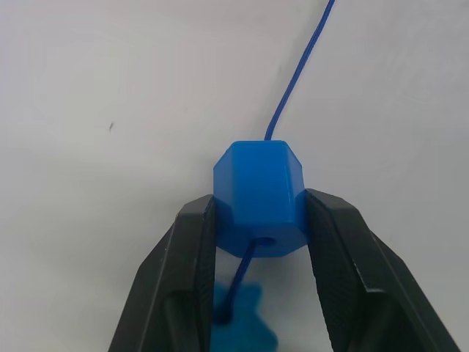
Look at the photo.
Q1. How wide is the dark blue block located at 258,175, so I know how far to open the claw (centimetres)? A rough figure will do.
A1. Edge to edge, the dark blue block located at 258,175 spans 3 centimetres.

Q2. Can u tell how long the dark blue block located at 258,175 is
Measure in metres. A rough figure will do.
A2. Taking its longest dimension, the dark blue block located at 258,175 measures about 0.04 metres.

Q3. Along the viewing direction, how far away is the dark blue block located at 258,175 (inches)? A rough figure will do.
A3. The estimated depth of the dark blue block located at 258,175 from the camera is 4 inches.

